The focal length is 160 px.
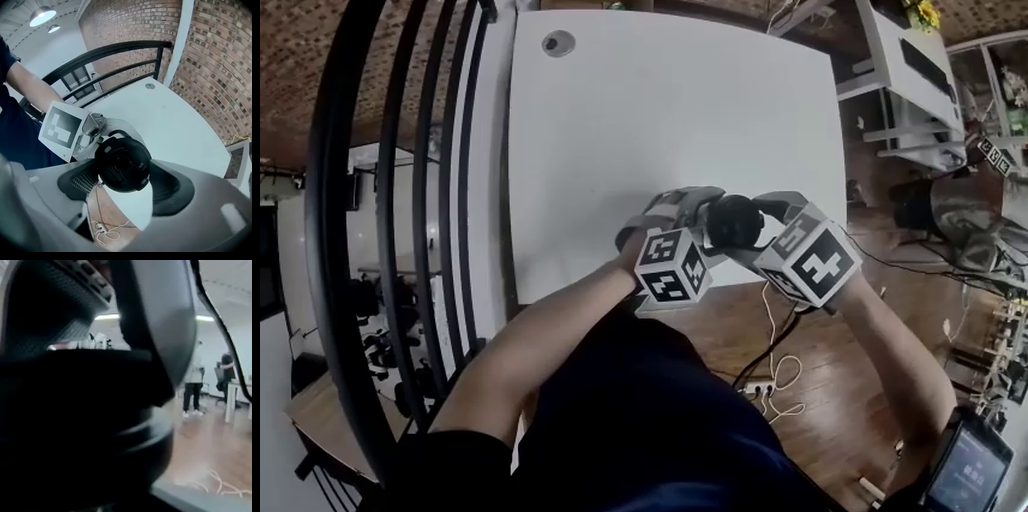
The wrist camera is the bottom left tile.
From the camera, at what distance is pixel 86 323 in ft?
0.463

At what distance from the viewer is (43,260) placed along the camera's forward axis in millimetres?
80

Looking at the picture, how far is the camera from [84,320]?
0.137m

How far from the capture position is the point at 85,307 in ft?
0.428
